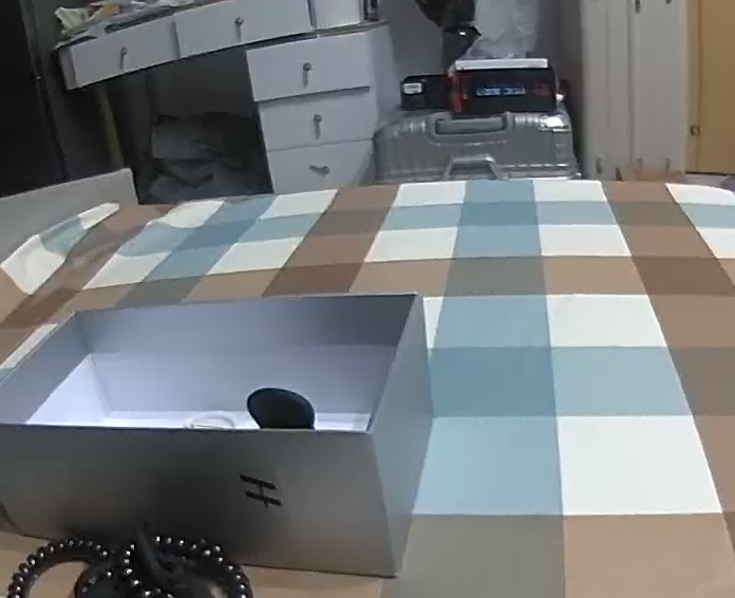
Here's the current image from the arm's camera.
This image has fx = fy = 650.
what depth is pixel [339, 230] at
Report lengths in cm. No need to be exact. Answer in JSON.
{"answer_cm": 55}
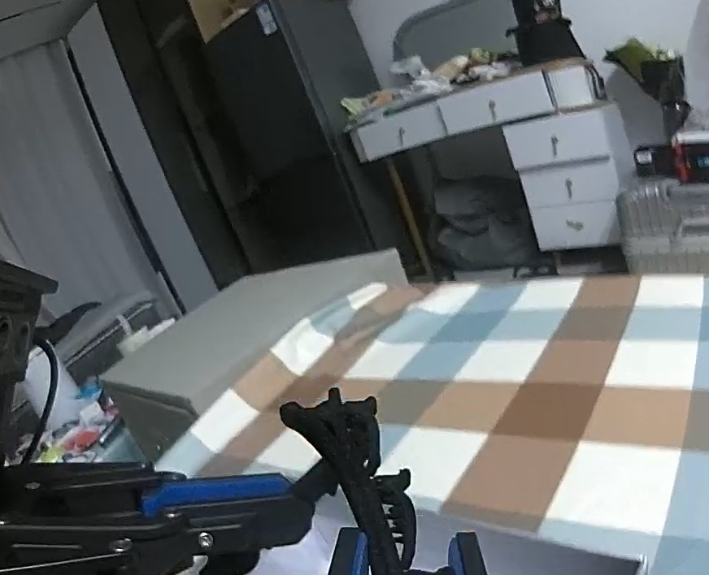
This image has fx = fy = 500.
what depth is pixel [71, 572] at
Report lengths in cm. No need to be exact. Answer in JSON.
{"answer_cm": 10}
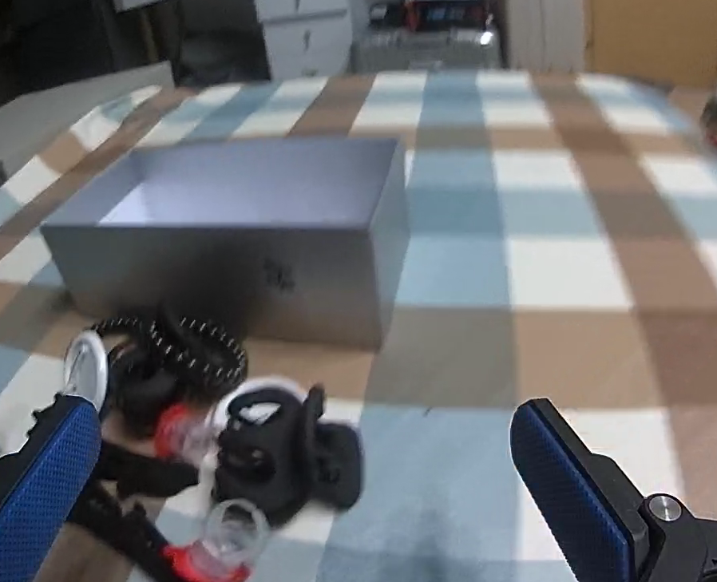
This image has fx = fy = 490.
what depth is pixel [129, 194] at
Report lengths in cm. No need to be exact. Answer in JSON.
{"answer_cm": 30}
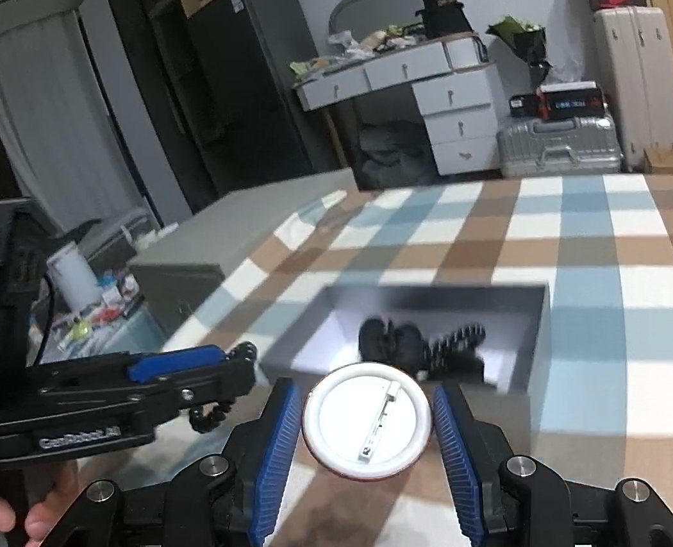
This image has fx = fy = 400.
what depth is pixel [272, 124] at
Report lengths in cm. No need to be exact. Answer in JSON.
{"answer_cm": 207}
